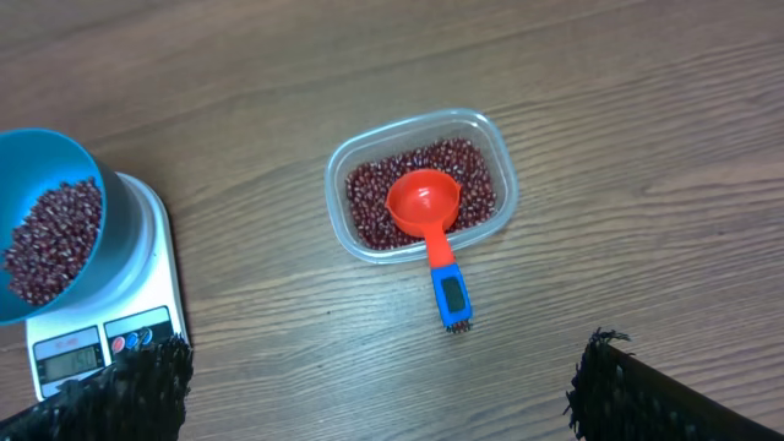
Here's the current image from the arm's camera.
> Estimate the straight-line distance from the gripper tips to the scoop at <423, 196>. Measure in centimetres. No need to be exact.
approx. 29 cm
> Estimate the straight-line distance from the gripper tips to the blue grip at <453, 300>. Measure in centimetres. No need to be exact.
approx. 20 cm
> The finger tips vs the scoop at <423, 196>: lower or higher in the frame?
lower
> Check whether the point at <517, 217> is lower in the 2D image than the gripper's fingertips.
no
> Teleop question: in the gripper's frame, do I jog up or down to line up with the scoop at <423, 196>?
down
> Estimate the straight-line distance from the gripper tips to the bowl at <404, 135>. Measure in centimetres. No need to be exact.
approx. 29 cm
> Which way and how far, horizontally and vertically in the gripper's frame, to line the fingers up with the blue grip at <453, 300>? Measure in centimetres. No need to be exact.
right by 5 cm; down by 10 cm
